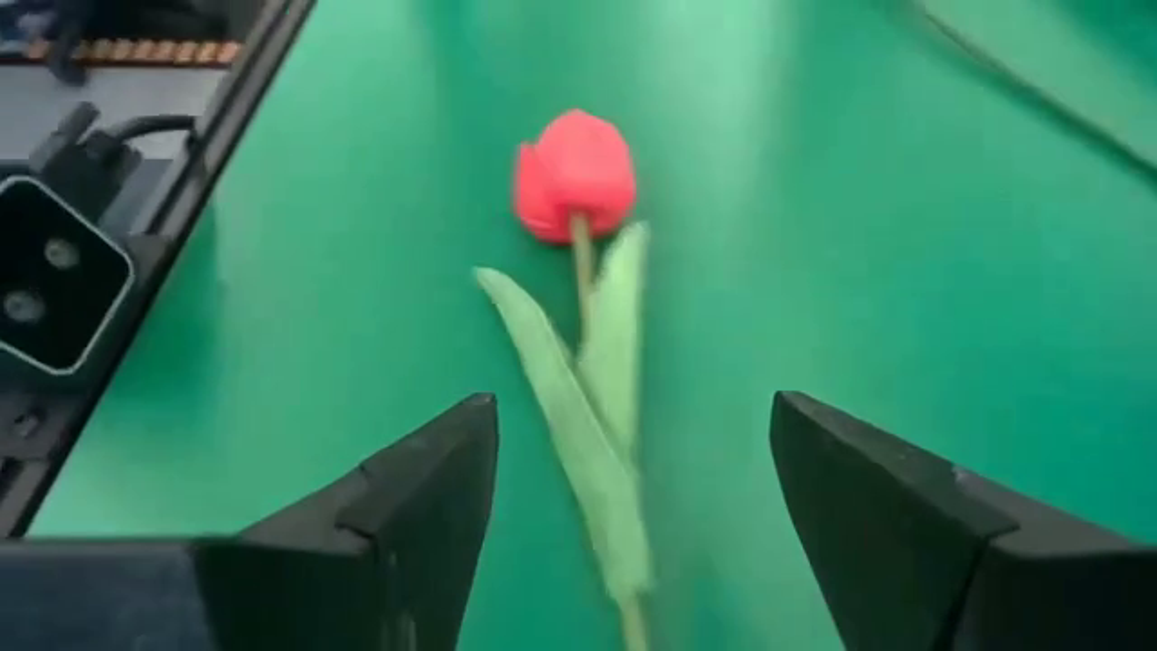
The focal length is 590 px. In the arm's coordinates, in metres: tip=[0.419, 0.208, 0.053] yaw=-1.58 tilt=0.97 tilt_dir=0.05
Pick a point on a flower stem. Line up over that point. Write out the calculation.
Flower stem: pixel (581, 226)
Where the gripper would land: (631, 503)
Offset right in the picture: about -0.013 m
Offset up in the picture: about 0.082 m
Picture right, in the arm's axes = (cos(yaw), sin(yaw)) = (cos(-1.58), sin(-1.58)) = (-0.009, -1.000)
Picture up, in the arm's axes = (-sin(yaw), cos(yaw)) = (1.000, -0.009)
Move = offset right * picture right + offset up * picture up = -0.013 * (-0.009, -1.000) + 0.082 * (1.000, -0.009) = (0.082, 0.012) m
New position = tip + move = (0.419, 0.208) + (0.082, 0.012) = (0.501, 0.220) m
Distance to move = sqrt(0.082^2 + 0.012^2) = 0.083 m
Already lined up (within 0.02 m)? 0.083 >= 0.02, so no
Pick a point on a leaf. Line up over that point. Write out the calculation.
Leaf: pixel (601, 472)
Where the gripper would land: (631, 503)
Offset right in the picture: about -0.008 m
Offset up in the picture: about 0.008 m
Picture right, in the arm's axes = (cos(yaw), sin(yaw)) = (cos(-1.58), sin(-1.58)) = (-0.009, -1.000)
Picture up, in the arm's axes = (-sin(yaw), cos(yaw)) = (1.000, -0.009)
Move = offset right * picture right + offset up * picture up = -0.008 * (-0.009, -1.000) + 0.008 * (1.000, -0.009) = (0.008, 0.008) m
New position = tip + move = (0.419, 0.208) + (0.008, 0.008) = (0.427, 0.216) m
Distance to move = sqrt(0.008^2 + 0.008^2) = 0.011 m
Already lined up (within 0.02 m)? 0.011 < 0.02, so yes
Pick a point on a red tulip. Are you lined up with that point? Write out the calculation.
Red tulip: pixel (575, 172)
Where the gripper would land: (631, 503)
Offset right in the picture: about -0.013 m
Offset up in the picture: about 0.091 m
Picture right, in the arm's axes = (cos(yaw), sin(yaw)) = (cos(-1.58), sin(-1.58)) = (-0.009, -1.000)
Picture up, in the arm's axes = (-sin(yaw), cos(yaw)) = (1.000, -0.009)
Move = offset right * picture right + offset up * picture up = -0.013 * (-0.009, -1.000) + 0.091 * (1.000, -0.009) = (0.091, 0.012) m
New position = tip + move = (0.419, 0.208) + (0.091, 0.012) = (0.510, 0.220) m
Distance to move = sqrt(0.091^2 + 0.012^2) = 0.092 m
Lined up (within 0.02 m)? 0.092 >= 0.02, so no
